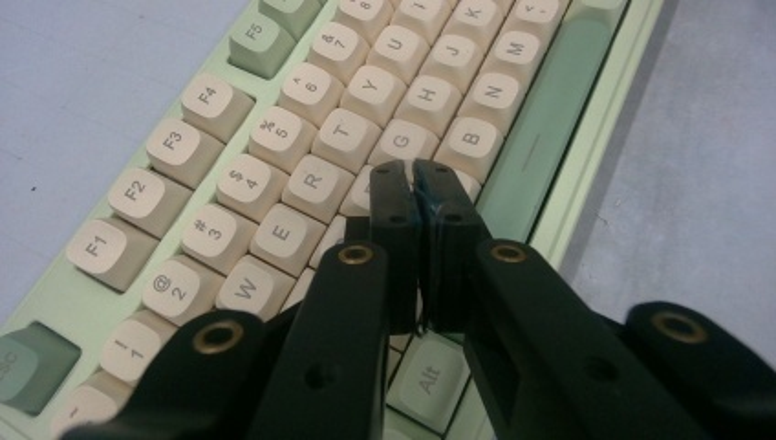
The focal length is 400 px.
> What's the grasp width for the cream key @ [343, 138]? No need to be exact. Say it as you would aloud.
Sixteen millimetres.
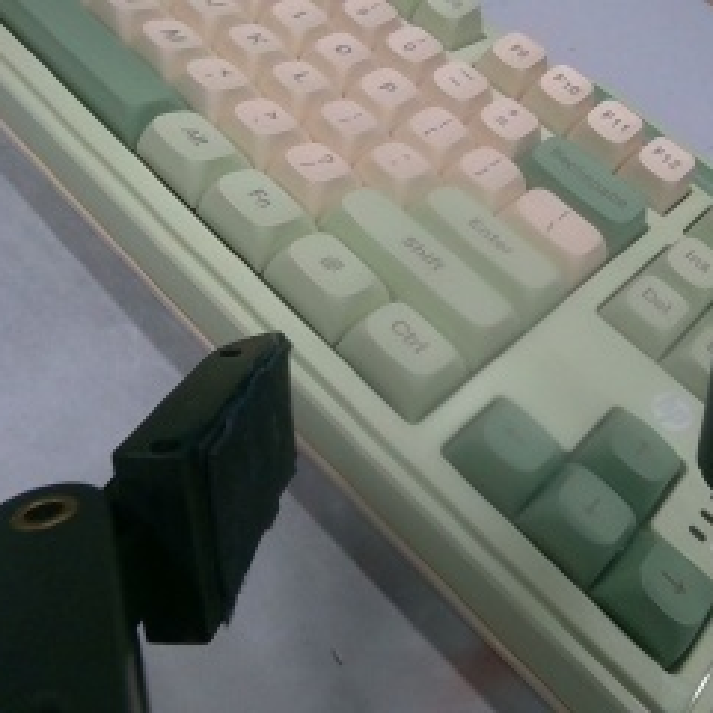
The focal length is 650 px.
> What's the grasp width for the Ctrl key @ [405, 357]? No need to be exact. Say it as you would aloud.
Twenty-two millimetres.
